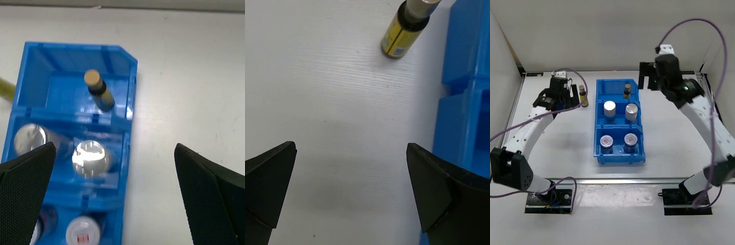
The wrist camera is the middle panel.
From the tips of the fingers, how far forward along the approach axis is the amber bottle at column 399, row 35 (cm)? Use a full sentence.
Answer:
The approach-axis offset between the TCP and the amber bottle at column 399, row 35 is 15.3cm.
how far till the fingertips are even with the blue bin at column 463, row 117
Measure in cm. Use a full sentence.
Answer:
Along where the gripper points, the separation between its tips and the blue bin at column 463, row 117 is 7.8cm.
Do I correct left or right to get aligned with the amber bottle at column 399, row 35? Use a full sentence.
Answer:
Aligning the TCP with the amber bottle at column 399, row 35 requires a shift to the right.
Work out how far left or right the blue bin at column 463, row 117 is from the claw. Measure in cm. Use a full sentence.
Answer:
Seen from the wrist camera, the blue bin at column 463, row 117 is offset from the fingertips by 13.3cm right.
